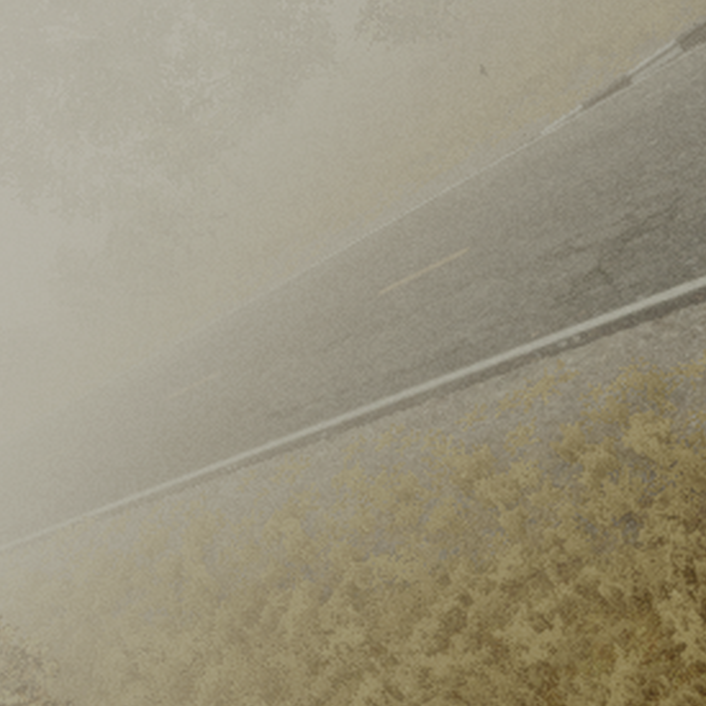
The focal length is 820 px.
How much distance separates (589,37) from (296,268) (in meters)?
9.11

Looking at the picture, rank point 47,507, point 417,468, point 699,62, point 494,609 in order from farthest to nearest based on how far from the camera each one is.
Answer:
point 47,507 → point 699,62 → point 417,468 → point 494,609

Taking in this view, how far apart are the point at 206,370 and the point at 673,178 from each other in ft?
39.9

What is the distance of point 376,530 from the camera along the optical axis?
11.6 meters

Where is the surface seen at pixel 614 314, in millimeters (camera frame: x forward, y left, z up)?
(11541, -3522, 453)

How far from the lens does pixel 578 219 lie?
13961mm

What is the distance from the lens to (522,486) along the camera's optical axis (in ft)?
32.9

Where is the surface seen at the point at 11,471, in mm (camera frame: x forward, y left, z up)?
(27217, 11761, -4126)

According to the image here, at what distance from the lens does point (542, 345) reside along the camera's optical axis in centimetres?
1213

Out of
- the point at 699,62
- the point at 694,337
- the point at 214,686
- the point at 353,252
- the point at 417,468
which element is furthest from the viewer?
the point at 353,252

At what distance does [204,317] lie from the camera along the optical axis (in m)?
26.1

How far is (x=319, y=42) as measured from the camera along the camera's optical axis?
29.4m

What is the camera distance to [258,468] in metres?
15.5

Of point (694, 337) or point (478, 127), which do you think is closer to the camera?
point (694, 337)

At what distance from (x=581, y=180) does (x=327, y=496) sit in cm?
706

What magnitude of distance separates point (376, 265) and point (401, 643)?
10597 mm

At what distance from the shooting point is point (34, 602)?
1730cm

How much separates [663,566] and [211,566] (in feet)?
27.5

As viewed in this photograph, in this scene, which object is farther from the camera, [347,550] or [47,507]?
[47,507]

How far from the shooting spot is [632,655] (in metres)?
7.11

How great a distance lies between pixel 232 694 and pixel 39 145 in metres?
24.5
